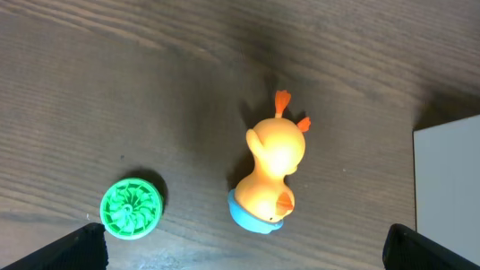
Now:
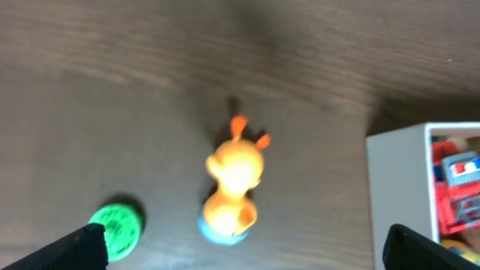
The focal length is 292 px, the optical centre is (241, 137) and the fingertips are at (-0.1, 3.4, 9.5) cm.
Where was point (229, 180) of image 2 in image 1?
[270, 161]
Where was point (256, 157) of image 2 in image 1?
[299, 139]
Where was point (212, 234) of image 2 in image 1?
[244, 220]
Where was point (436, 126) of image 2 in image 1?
out of view
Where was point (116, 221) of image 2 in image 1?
[136, 196]
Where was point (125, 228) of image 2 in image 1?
[145, 205]
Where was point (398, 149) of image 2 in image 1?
[463, 139]
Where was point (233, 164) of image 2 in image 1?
[275, 144]
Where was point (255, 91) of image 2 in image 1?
[296, 71]
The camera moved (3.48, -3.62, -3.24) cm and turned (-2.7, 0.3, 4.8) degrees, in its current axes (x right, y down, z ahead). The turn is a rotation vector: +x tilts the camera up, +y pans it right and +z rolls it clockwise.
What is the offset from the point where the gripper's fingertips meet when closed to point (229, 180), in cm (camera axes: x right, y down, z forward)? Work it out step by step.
In image 1: (270, 161)
Lens distortion: small
Corrected for the turn = (270, 161) rotated by (2.7, -0.3, -4.8) degrees = (270, 145)
Parallax in x = 270 - 229 = 41 px
Pixels from centre = 270 - 241 = 29 px
Depth = (focal length · move right - pixels from centre · move ahead) / parallax = (292 · 3.48 - 29 · (-3.24)) / 41 = (1016.16 - (-93.96)) / 41 = 1110.12 / 41 = 27.1 cm
Right of the camera = (x - centre x) · depth / focal length = (229 - 241) · 27.1 / 292 = -1.1 cm
Down from the camera = (y - centre y) · depth / focal length = (180 - 137) · 27.1 / 292 = 4.0 cm
Offset = (right, down, depth) - fingertips = (-1.1, 4.0, 27.1) - (-0.1, 3.4, 9.5) = (-1.0, 0.6, 17.6) cm
Between the fingers? no
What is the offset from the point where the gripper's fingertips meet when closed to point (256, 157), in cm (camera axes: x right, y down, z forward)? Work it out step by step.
In image 1: (299, 139)
Lens distortion: small
Corrected for the turn = (299, 139) rotated by (2.7, -0.3, -4.8) degrees = (297, 120)
Parallax in x = 297 - 256 = 41 px
Pixels from centre = 297 - 241 = 56 px
Depth = (focal length · move right - pixels from centre · move ahead) / parallax = (292 · 3.48 - 56 · (-3.24)) / 41 = (1016.16 - (-181.44)) / 41 = 1197.6 / 41 = 29.2 cm
Right of the camera = (x - centre x) · depth / focal length = (256 - 241) · 29.2 / 292 = 1.5 cm
Down from the camera = (y - centre y) · depth / focal length = (157 - 137) · 29.2 / 292 = 2.0 cm
Offset = (right, down, depth) - fingertips = (1.5, 2.0, 29.2) - (-0.1, 3.4, 9.5) = (1.6, -1.4, 19.7) cm
Between the fingers? no
